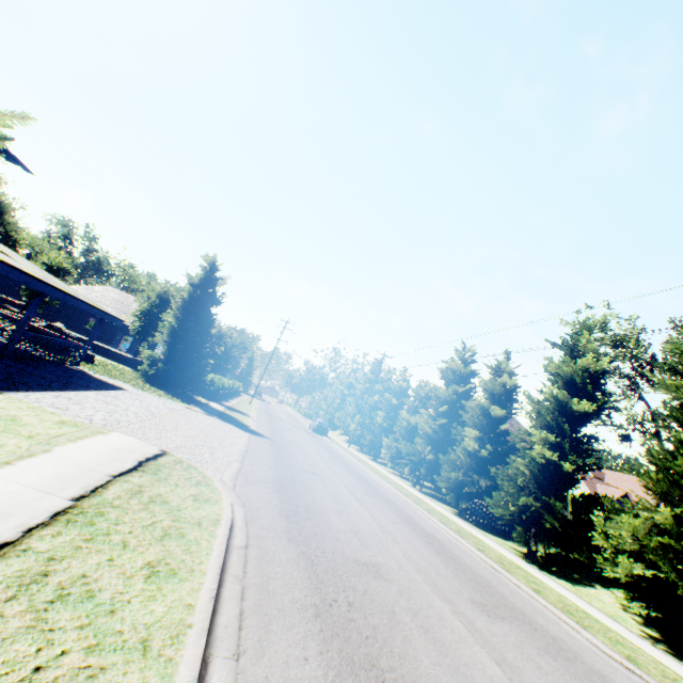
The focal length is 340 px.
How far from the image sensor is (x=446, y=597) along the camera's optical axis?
6973 mm

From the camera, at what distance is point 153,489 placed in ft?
19.8

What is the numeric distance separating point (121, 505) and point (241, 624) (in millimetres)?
2577

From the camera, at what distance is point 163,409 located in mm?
15031

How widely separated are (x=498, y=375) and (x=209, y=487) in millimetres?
20048

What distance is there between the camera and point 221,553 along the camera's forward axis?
4.85 meters

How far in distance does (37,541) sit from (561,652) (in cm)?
894

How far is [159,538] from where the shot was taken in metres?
4.58

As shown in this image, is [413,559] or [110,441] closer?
[110,441]

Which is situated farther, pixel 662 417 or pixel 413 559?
pixel 662 417

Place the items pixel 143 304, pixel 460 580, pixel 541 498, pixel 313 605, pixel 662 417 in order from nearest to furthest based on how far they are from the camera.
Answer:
pixel 313 605 → pixel 460 580 → pixel 662 417 → pixel 541 498 → pixel 143 304

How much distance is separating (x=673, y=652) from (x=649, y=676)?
180 inches

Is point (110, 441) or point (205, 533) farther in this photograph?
point (110, 441)

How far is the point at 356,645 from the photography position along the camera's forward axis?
424 centimetres

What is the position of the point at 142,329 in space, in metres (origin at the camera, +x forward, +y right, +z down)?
(28.59, -16.66, -1.03)

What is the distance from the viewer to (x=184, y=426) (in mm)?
12914

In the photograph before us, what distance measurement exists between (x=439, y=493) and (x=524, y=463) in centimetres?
1342

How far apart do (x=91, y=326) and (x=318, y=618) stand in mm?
73134

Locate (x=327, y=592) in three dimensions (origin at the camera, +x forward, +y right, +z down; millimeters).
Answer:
(5203, -220, 3829)

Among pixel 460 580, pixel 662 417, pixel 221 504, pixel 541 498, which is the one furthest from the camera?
pixel 541 498

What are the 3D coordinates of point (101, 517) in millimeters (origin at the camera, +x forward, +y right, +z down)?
(4516, -3168, 2321)

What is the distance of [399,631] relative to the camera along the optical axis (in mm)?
4957

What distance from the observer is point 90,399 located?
1119 cm
